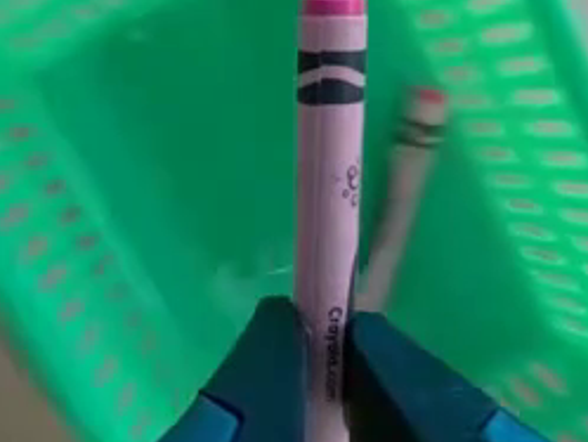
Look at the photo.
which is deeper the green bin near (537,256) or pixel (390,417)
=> Of the green bin near (537,256) and pixel (390,417), the one farther from the camera is the green bin near (537,256).
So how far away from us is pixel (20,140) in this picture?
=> The camera sees pixel (20,140) at a depth of 167 mm.
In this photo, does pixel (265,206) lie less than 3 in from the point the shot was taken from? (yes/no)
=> No.
